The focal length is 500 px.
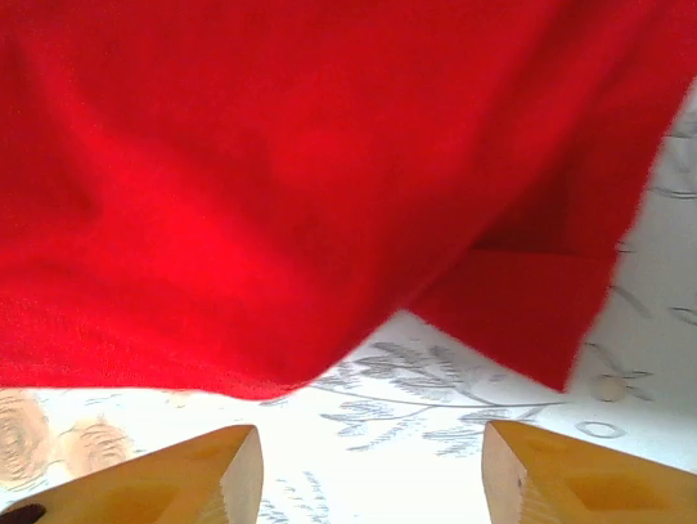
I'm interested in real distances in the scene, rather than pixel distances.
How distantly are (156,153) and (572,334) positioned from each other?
139mm

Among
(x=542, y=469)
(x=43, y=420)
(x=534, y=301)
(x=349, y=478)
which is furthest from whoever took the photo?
(x=43, y=420)

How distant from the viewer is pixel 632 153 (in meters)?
0.139

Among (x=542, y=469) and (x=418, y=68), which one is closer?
(x=542, y=469)

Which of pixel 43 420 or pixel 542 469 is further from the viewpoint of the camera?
pixel 43 420

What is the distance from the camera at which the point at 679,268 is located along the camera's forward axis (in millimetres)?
139

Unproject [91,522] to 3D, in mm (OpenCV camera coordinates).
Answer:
(-32, 33, 64)

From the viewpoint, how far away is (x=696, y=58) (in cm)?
13.6

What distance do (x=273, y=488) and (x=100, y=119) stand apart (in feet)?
0.448

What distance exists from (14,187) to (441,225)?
0.478 feet

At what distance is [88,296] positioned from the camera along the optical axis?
0.170m

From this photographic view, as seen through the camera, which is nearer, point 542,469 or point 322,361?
point 542,469

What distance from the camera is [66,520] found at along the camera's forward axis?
63 millimetres

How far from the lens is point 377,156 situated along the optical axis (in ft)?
0.502

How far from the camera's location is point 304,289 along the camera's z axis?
15.6cm

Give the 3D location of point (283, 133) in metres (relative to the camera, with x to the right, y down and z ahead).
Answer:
(-0.021, -0.041, 0.160)

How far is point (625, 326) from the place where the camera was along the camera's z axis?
0.468ft

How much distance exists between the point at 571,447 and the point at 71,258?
0.162 metres

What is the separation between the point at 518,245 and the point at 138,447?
14.7 centimetres

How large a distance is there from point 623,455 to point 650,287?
8.4 centimetres

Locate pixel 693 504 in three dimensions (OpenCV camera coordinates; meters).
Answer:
(0.043, 0.030, 0.060)

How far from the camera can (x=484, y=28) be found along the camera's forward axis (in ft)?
0.479

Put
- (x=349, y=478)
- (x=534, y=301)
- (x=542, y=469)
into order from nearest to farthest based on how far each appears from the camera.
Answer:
(x=542, y=469)
(x=534, y=301)
(x=349, y=478)
